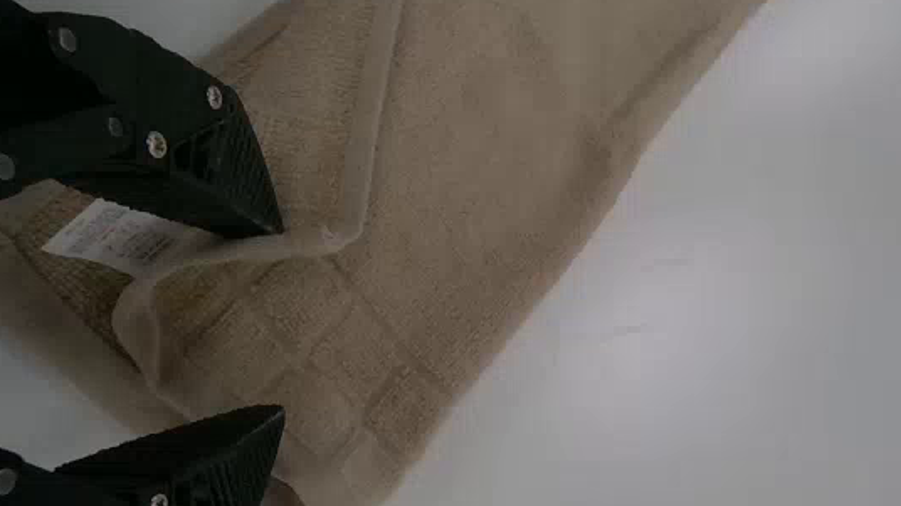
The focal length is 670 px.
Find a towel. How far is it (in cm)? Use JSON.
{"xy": [456, 94], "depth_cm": 27.8}
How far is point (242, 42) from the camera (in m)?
0.229
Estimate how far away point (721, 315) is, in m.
0.390
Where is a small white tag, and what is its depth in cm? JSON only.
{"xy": [130, 254], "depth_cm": 20.2}
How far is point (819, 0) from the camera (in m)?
0.484
